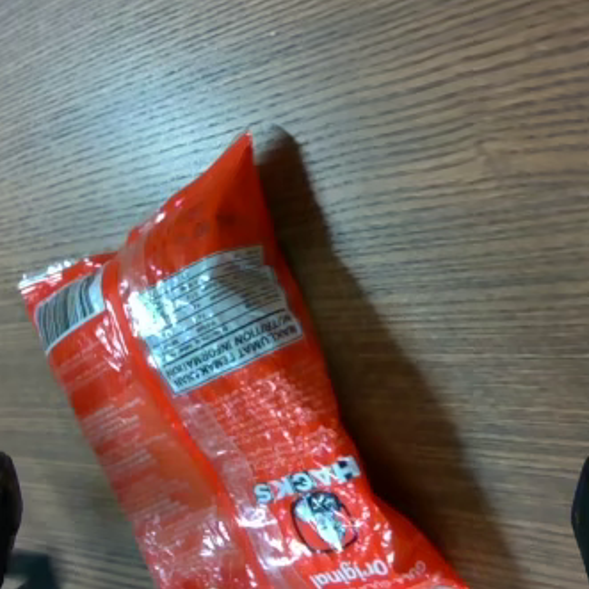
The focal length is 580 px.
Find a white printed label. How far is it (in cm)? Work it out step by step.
Pixel: (214, 319)
Opposite edges: (147, 348), (278, 286)
Apparent span = sqrt((278 - 147)^2 + (348 - 286)^2) = 145 px
Actual span: about 4.1 cm
Distance from the camera = focal length * actual span / apparent span = 580 * 4.1 / 145 = 16.4 cm
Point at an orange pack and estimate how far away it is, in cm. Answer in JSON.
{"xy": [169, 317], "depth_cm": 15.9}
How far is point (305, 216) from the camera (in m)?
0.173
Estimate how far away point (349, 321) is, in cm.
17.2
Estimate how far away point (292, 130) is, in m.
0.170
